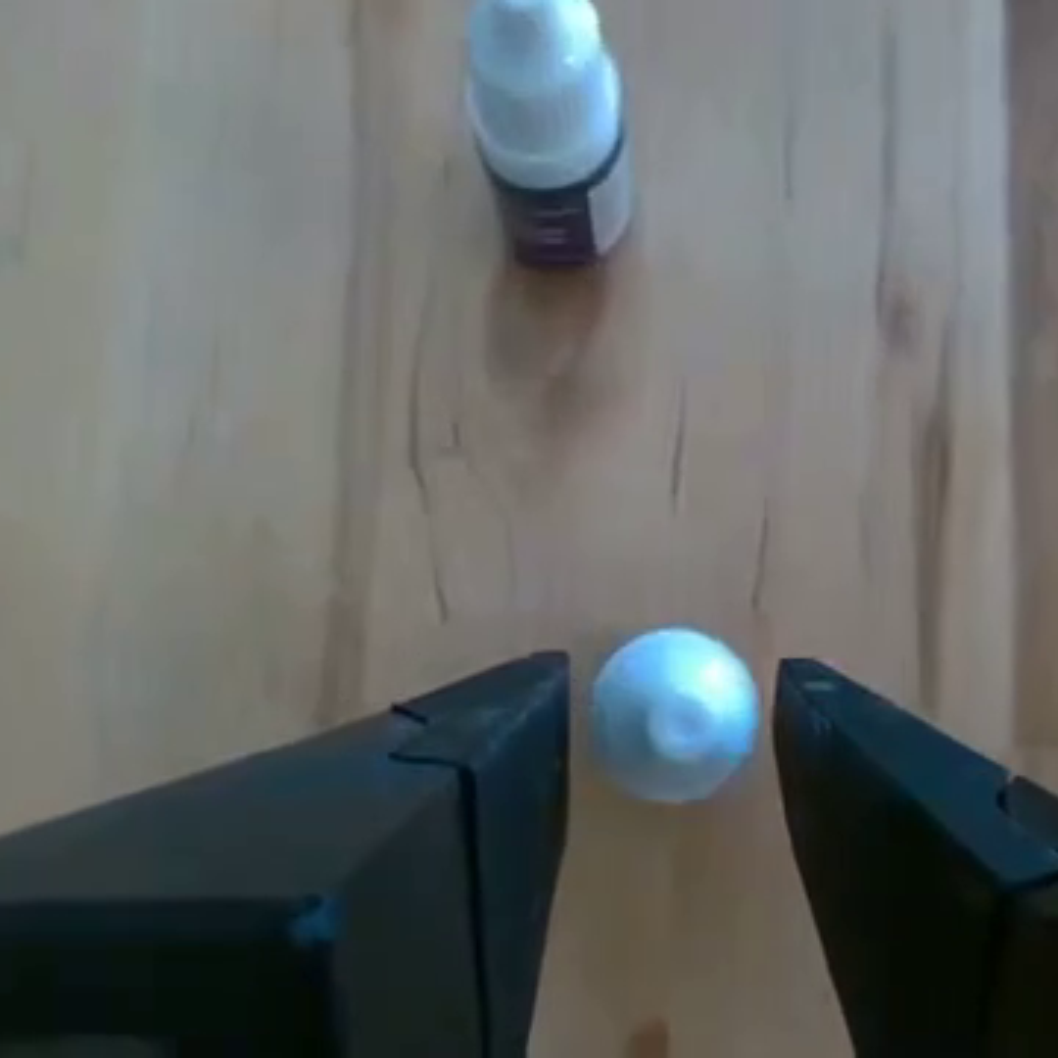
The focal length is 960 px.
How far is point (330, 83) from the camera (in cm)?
14.5
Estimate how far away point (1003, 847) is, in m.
0.06
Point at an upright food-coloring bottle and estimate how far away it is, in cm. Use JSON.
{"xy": [671, 715], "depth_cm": 10.8}
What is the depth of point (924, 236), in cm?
13.8
